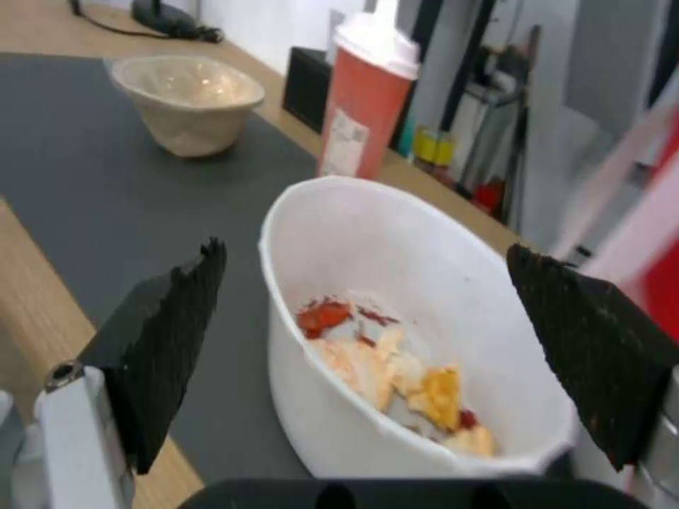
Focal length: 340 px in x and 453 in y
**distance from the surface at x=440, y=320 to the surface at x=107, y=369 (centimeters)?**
31.5 cm.

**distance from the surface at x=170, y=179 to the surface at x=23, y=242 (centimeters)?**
16.2 cm.

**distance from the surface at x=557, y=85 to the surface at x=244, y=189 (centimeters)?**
242.5 cm.

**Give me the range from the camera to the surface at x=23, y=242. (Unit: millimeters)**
329 mm.

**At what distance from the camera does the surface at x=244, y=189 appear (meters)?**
0.491 m.

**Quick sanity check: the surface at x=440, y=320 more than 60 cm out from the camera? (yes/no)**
No.

